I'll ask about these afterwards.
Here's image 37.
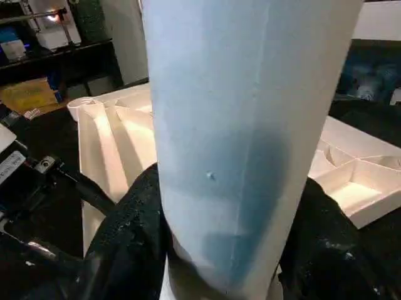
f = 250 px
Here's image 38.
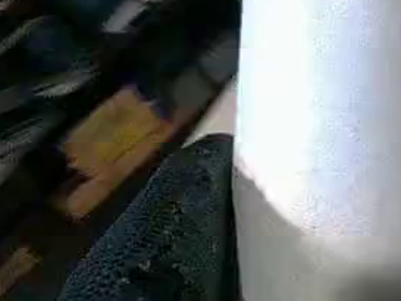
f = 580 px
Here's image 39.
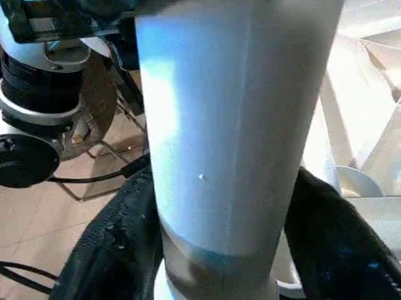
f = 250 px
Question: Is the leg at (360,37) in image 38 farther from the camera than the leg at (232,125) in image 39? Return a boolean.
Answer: True

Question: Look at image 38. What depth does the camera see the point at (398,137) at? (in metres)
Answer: 0.08m

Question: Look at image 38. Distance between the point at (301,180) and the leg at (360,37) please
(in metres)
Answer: 0.02m

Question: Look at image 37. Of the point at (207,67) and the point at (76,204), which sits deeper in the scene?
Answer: The point at (76,204)

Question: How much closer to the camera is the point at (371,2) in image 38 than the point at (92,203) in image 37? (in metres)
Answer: 0.19m

